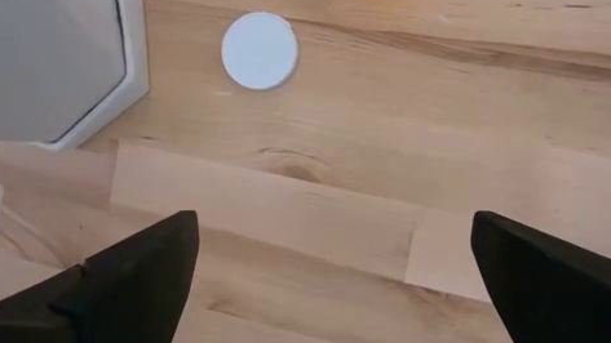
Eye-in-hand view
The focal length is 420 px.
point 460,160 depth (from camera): 237 millimetres
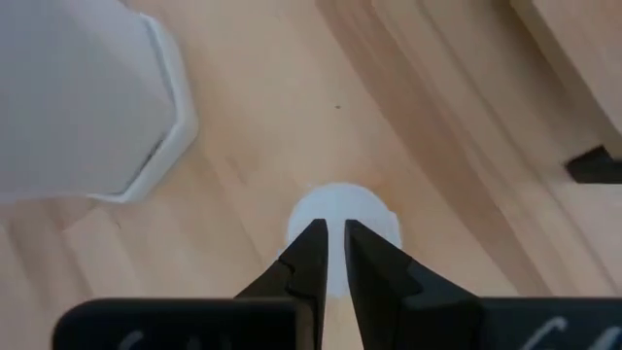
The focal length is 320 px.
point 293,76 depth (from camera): 199 millimetres
